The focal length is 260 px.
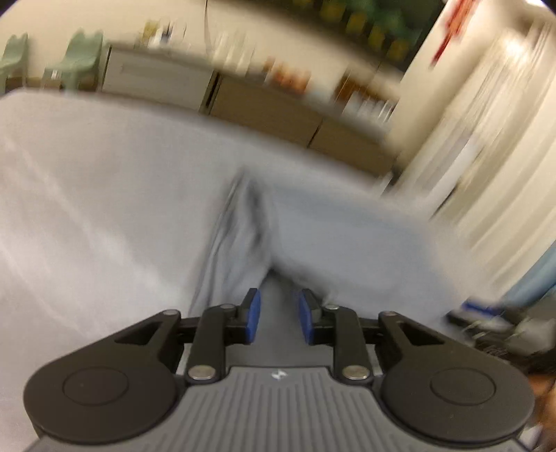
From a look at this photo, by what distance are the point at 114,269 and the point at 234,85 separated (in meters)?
1.200

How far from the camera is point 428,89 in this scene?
4.889 ft

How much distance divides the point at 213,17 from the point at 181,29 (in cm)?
20.2

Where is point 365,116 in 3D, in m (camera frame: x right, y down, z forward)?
(0.482, -0.654, 1.277)

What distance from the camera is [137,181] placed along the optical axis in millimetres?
297

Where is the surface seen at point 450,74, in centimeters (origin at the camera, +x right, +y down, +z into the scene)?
(134.1, -124.6, 138.0)

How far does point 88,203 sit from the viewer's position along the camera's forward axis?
23.6cm

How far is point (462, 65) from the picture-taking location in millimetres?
1306

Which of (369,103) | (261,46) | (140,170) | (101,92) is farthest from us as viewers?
(369,103)

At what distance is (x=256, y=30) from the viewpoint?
117.6cm

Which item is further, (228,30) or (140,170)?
(228,30)

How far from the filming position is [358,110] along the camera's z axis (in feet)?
4.166

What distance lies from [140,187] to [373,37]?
1.616m

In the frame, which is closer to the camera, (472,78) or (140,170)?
(140,170)

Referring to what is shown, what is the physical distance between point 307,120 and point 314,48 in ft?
1.813

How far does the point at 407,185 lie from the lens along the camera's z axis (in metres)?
1.737

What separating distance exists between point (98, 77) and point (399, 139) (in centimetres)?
224.8

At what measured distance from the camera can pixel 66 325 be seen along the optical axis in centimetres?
14.6

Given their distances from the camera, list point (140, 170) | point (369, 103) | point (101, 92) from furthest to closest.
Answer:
point (369, 103), point (101, 92), point (140, 170)

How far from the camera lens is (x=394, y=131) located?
1.743 m

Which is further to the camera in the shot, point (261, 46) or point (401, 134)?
point (401, 134)

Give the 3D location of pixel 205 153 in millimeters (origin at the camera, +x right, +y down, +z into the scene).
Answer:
(-123, -134, 406)

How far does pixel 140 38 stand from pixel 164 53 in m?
0.360
